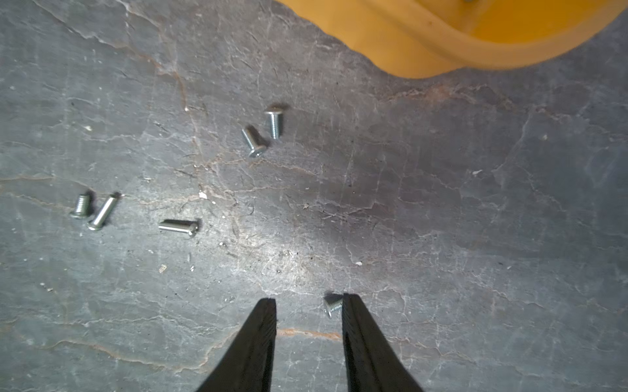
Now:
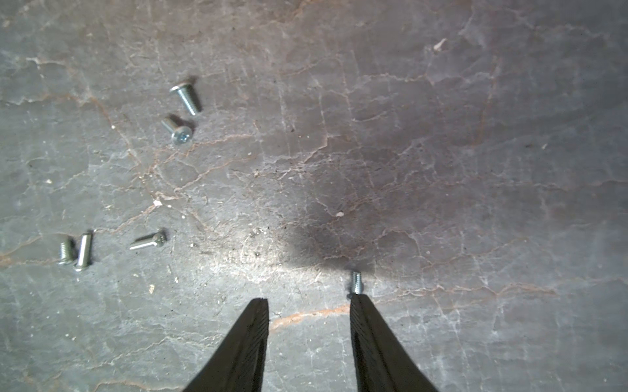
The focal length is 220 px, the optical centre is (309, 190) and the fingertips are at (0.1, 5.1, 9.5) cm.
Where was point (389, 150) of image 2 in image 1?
[413, 230]
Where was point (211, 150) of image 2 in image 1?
[275, 171]
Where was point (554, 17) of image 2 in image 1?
[547, 188]
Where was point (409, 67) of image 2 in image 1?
[451, 178]
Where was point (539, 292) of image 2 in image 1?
[467, 361]
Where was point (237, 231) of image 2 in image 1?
[269, 246]
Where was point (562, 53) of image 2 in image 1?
[542, 213]
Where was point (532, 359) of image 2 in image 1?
out of view
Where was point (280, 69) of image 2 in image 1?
[360, 134]
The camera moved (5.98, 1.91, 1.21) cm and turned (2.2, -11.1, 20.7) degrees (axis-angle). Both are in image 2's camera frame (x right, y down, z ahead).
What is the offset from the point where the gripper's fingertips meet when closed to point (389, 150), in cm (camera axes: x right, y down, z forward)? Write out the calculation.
Match in image 1: (413, 230)
Lens distortion: small
Corrected for the turn = (413, 230) rotated by (-2.2, 11.1, -20.7) degrees = (482, 191)
Parallax in x = 482 − 389 = 93 px
Pixels from centre = 482 − 309 = 173 px
Depth = (focal length × move right − pixels from centre × move ahead) ÷ parallax = (220 × 5.98 − 173 × 1.21) ÷ 93 = (1315.6 − 209.33) ÷ 93 = 1106.27 ÷ 93 = 11.9 cm
Right of the camera ≈ 4.3 cm
Down from the camera ≈ -2.0 cm
From the fingertips = (right, down, depth) − fingertips = (4.3, -2.0, 11.9) − (0.1, 5.1, 9.5) = (4.2, -7.1, 2.4) cm
If I closed now, would that point be between the fingertips? no
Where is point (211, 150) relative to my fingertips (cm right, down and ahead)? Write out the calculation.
Match in image 1: (275, 171)
Lens distortion: small
Corrected for the turn = (275, 171) rotated by (-2.2, 11.1, -20.7) degrees = (314, 185)
Parallax in x = 314 − 211 = 103 px
Pixels from centre = 314 − 309 = 5 px
Depth = (focal length × move right − pixels from centre × move ahead) ÷ parallax = (220 × 5.98 − 5 × 1.21) ÷ 103 = (1315.6 − 6.05) ÷ 103 = 1309.55 ÷ 103 = 12.7 cm
Right of the camera ≈ -5.6 cm
Down from the camera ≈ -2.1 cm
From the fingertips = (right, down, depth) − fingertips = (-5.6, -2.1, 12.7) − (0.1, 5.1, 9.5) = (-5.7, -7.2, 3.2) cm
If I closed now, would that point be between the fingertips? no
